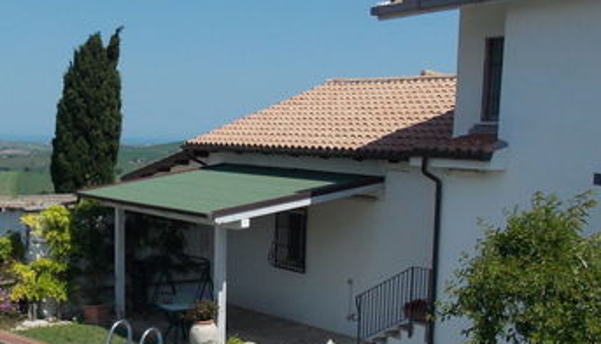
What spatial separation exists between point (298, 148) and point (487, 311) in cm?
1192

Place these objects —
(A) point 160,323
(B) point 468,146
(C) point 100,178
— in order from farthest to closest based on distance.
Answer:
(C) point 100,178, (A) point 160,323, (B) point 468,146

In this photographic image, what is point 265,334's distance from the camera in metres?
17.8

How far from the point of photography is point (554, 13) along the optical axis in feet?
43.8

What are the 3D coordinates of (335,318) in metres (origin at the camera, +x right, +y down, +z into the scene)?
(0.78, 3.34, 18.01)

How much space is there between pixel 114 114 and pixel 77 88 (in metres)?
1.59

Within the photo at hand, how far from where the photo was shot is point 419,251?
1594 cm

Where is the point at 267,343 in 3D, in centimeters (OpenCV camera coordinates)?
(-72, 372, 1697)

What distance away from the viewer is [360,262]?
17301 mm

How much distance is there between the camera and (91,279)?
18.9 meters

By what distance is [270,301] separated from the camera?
19693 mm

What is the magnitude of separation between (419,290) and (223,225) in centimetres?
406

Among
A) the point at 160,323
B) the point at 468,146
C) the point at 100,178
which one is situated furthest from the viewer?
the point at 100,178

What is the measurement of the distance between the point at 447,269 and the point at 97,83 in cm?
1695

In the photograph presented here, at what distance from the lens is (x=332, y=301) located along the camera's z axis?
59.4ft

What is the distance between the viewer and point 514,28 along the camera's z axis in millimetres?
13780

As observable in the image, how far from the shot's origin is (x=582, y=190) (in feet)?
42.0

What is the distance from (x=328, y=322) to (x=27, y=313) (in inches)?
284

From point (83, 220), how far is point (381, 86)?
8.51 metres

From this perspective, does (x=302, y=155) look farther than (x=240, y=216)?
Yes

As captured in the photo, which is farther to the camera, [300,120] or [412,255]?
[300,120]

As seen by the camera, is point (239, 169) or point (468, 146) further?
point (239, 169)

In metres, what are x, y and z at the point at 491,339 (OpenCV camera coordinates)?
(1.57, 1.40, 6.75)
